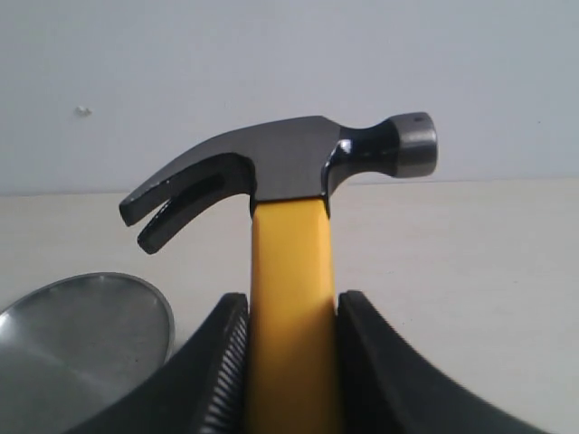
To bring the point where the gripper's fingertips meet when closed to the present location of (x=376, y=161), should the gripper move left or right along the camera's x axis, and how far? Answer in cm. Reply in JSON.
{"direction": "right", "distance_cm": 2.4}

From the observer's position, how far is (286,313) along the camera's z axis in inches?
3.87

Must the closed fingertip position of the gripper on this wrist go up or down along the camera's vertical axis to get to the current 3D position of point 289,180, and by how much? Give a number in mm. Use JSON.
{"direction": "up", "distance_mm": 39}

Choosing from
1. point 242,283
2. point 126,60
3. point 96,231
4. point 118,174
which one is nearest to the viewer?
point 242,283

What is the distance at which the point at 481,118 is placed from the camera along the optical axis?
1.735 ft

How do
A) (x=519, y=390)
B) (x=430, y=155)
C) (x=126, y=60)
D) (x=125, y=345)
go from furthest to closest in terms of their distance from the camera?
1. (x=126, y=60)
2. (x=125, y=345)
3. (x=519, y=390)
4. (x=430, y=155)

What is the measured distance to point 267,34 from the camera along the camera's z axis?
493 mm

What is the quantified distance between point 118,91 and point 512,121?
1.561 ft

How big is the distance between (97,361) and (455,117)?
1.529 feet

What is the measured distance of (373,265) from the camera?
18.95 inches

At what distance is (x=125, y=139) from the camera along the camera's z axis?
0.599 meters

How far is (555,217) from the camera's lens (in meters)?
0.510

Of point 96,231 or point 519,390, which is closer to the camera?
point 519,390

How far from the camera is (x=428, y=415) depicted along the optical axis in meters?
0.064

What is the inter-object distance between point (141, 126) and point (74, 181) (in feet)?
0.505

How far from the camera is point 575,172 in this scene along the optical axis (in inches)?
22.07

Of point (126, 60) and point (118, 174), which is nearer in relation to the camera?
point (126, 60)

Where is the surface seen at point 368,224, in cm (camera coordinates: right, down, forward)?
(9.7, 3.0, 53.4)

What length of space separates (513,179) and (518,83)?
131 mm

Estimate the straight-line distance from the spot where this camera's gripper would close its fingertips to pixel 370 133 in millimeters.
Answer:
58

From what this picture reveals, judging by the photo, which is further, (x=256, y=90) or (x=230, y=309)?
(x=256, y=90)

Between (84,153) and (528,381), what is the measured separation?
57.9 centimetres

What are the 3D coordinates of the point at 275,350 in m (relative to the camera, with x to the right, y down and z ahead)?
(-0.003, 0.032, 0.094)

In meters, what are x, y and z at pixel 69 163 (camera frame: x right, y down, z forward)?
(-0.308, -0.052, 0.634)

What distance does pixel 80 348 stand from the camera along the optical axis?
43.8cm

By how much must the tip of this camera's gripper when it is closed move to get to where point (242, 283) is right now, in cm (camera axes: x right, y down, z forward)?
(-5.1, 5.7, 36.3)

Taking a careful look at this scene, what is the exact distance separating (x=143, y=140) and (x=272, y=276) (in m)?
0.538
